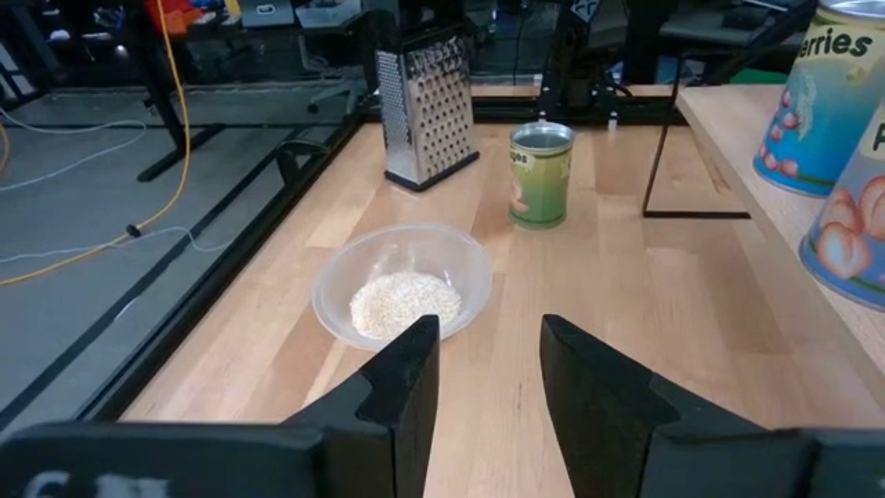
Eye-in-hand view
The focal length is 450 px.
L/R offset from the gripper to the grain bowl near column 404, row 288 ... left 5.2 cm
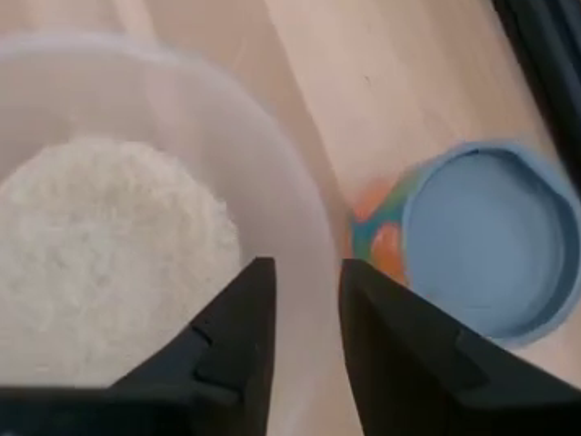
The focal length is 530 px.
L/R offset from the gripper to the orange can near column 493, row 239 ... right 6.5 cm
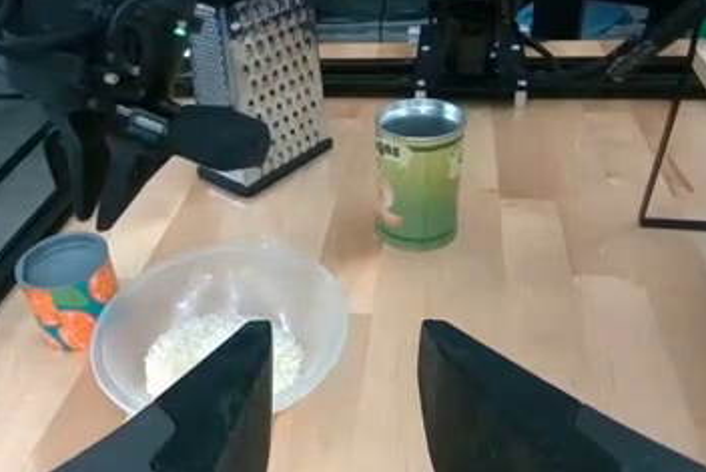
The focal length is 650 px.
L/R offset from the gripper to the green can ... right 8.7 cm
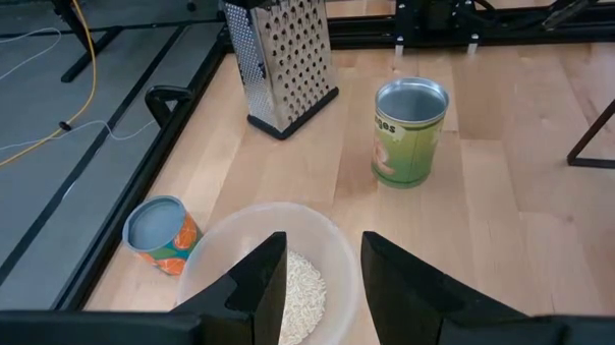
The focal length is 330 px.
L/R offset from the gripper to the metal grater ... left 2.4 cm
